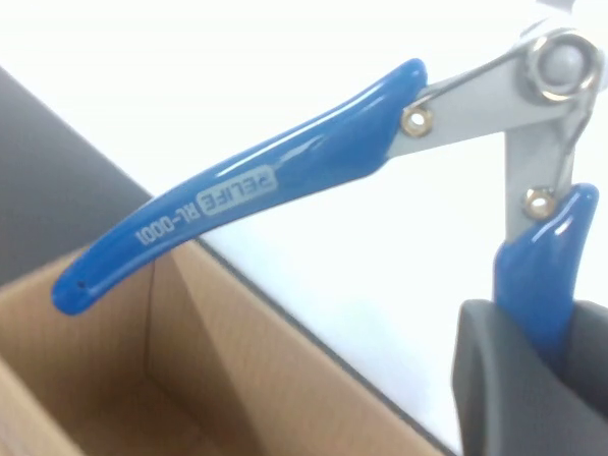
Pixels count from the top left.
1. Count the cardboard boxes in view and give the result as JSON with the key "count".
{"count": 1}
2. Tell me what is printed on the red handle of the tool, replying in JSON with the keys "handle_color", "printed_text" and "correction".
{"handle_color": "blue", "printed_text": "RELIFE RL-0001", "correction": "The tool's handle is blue, not red."}
3. Is the gap between the camera and the box at pixel (128, 388) smaller than 30 cm?
No
4. For the log: distance between the spot at (134, 104) and the spot at (16, 227) in centimeters? Tell me briefly.
Close to 13.7 cm.
5. If you measured straight from the spot at (212, 60) to the box at pixel (128, 388) with a ruler, what would you get in centimeters? Tell me briefly.
Around 23.1 cm.
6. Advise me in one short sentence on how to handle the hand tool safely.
Hold it firmly by one of its coated handles and keep clear of the metal pivot so nothing gets pinched.
7. From this vantage point, how far off is the spot at (316, 372) in centimeters? Tell me briefly.
Looks like 28.1 cm.
